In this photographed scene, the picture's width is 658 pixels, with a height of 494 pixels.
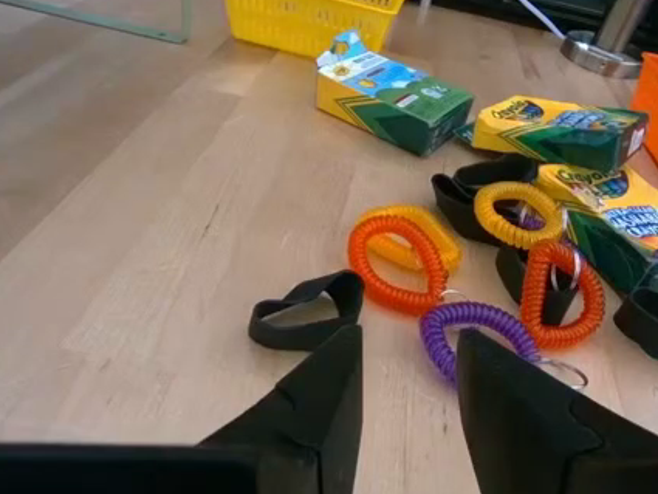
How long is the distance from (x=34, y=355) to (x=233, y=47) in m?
0.39

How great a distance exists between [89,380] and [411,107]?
11.74 inches

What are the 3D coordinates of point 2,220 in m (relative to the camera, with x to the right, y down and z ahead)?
(-0.186, -0.015, 0.295)

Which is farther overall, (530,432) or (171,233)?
(171,233)

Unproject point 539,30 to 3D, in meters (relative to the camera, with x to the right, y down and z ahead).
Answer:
(0.317, -0.326, 0.739)

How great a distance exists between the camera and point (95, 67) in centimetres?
45.1

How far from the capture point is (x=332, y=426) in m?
0.06

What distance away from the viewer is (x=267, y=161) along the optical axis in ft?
1.23

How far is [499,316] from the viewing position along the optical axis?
25.4 cm

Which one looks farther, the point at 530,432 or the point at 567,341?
the point at 567,341

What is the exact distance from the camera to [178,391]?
8.93 inches

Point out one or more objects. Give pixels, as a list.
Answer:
- purple ring (480, 312)

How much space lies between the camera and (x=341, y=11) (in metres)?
0.49

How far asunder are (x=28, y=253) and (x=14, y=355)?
0.226ft

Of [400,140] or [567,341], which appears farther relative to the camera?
[400,140]

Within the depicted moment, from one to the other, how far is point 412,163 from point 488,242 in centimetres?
10.3

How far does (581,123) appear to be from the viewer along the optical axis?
15.01 inches

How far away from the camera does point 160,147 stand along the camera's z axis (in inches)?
14.59
